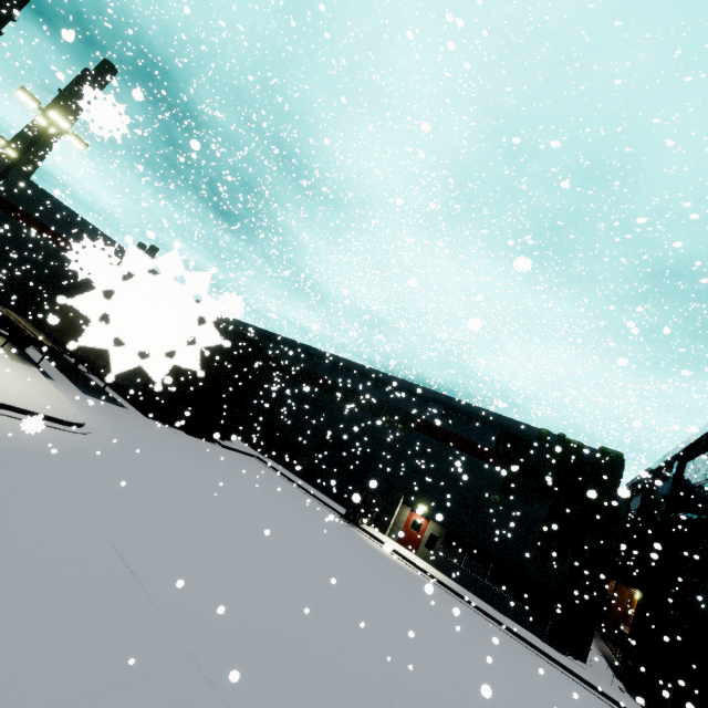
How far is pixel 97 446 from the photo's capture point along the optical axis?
13242 millimetres

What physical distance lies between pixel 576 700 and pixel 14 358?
97.2 feet

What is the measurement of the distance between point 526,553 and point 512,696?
29.3 ft

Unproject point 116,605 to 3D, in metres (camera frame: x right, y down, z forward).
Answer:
(-4.19, 4.44, 6.25)

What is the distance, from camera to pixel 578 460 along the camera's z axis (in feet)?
70.8

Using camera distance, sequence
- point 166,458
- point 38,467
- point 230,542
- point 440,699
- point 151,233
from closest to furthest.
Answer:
point 151,233
point 440,699
point 38,467
point 230,542
point 166,458

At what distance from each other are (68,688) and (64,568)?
2.58 meters

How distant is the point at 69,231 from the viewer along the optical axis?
32.5m

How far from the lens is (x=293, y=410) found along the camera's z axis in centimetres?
3262

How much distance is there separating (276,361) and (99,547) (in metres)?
29.3

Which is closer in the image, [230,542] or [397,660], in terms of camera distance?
[397,660]

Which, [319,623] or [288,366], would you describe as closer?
[319,623]

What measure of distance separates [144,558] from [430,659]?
8738 mm

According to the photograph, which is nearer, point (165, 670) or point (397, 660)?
point (165, 670)

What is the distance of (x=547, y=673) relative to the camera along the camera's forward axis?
14992 millimetres

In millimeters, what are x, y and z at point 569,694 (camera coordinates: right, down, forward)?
(8467, 13386, 13930)

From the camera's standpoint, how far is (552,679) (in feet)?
47.7

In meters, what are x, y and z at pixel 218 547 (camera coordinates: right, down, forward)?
(-4.00, 5.70, 10.45)

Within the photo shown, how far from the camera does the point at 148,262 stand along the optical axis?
43cm

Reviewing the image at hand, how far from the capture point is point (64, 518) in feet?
25.9

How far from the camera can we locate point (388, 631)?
1096cm

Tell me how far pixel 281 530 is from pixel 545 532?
15742mm

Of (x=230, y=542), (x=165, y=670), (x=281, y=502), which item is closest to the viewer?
(x=165, y=670)
